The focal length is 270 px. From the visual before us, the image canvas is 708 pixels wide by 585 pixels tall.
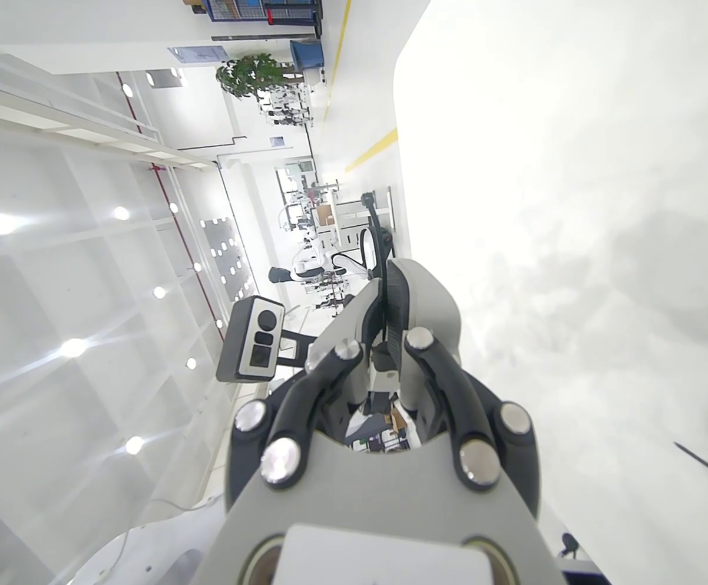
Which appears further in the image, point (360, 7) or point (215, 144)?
point (215, 144)

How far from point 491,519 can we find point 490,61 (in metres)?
0.335

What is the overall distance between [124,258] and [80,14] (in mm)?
3311

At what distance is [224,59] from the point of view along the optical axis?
13.770 feet

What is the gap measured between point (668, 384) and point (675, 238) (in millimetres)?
91

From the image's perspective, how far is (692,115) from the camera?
0.344 feet

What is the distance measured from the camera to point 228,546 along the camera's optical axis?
5.4cm

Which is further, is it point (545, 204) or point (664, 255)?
point (545, 204)

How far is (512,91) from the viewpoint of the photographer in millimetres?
207

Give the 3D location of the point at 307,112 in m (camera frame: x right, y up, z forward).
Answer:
(-0.981, 3.913, 5.563)

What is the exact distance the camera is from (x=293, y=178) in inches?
252.35

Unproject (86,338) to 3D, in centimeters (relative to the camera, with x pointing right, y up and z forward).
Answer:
(-371.5, -61.0, 424.8)

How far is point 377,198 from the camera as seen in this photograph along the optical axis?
3189 millimetres

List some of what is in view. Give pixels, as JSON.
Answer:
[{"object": "black strip", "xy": [373, 220]}]

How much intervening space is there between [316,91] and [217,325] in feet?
18.261

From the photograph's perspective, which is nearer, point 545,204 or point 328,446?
point 328,446

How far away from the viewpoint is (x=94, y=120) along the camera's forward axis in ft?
15.039

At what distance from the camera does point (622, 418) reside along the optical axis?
179 mm
